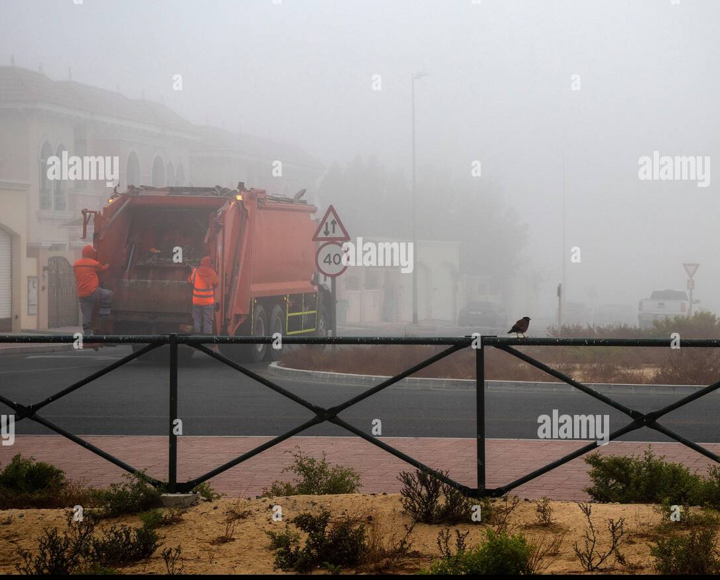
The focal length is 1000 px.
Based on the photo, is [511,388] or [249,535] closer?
[249,535]

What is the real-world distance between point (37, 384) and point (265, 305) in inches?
276

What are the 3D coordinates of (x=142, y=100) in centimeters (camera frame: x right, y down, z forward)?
(-1338, -1167, 6145)

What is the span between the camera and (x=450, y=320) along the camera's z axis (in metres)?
71.3

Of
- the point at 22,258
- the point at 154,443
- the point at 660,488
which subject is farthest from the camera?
the point at 22,258

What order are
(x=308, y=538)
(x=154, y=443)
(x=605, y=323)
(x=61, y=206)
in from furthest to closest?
(x=605, y=323)
(x=61, y=206)
(x=154, y=443)
(x=308, y=538)

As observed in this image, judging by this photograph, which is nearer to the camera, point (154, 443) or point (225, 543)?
point (225, 543)

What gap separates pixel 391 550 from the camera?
5.36 meters

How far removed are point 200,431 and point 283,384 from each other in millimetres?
6899

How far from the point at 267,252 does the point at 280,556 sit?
18.3m

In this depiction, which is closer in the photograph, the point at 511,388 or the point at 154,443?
the point at 154,443

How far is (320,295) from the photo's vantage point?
28.7 metres

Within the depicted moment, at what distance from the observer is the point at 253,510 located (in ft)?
20.8

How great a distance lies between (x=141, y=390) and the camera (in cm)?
1673

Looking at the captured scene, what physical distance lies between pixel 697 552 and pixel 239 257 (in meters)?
17.4

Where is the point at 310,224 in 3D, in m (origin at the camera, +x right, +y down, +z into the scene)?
(-1.34, -1.77, 26.91)

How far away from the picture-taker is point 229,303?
21.3 metres

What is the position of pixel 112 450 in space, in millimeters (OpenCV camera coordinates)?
(-2488, 1614, 10067)

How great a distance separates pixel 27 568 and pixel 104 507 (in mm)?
1477

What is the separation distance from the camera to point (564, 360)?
2090 cm

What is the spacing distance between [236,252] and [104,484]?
13712 millimetres

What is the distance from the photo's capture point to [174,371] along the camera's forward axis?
6383 mm
